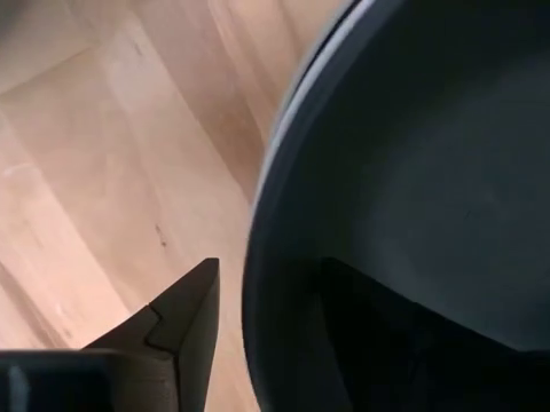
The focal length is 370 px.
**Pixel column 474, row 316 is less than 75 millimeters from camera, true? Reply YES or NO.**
NO

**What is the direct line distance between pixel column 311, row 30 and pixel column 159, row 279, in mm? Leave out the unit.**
127

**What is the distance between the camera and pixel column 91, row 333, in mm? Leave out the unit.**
186

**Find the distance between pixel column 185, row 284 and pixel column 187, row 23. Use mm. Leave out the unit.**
101

